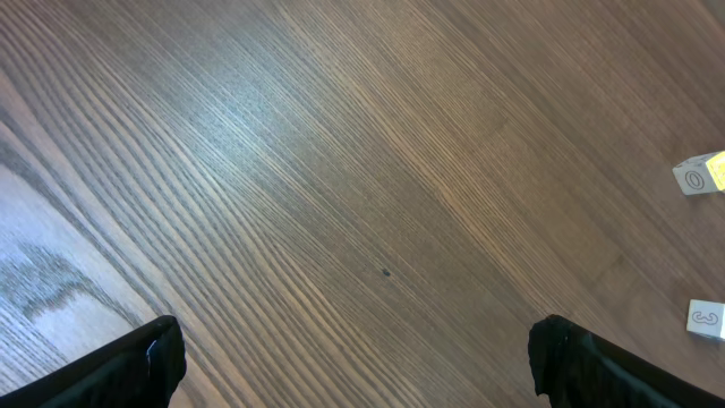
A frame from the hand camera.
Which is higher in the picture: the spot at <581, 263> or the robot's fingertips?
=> the spot at <581, 263>
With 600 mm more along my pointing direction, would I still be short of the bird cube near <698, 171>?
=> no
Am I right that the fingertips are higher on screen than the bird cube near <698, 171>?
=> no
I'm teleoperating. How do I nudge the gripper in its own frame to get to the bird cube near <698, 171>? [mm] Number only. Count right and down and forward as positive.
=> (316, 50, 251)
